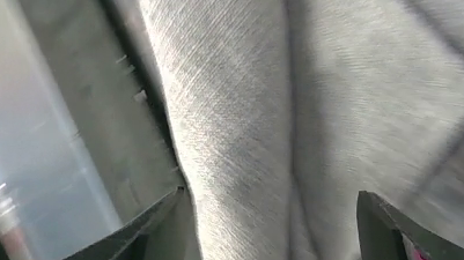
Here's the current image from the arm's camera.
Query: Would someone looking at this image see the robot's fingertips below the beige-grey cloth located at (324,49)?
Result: yes
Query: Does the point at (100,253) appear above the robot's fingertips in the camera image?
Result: no
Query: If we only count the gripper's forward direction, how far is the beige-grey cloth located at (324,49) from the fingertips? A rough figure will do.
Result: roughly 5 cm
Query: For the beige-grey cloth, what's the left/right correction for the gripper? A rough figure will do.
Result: 2 cm to the right
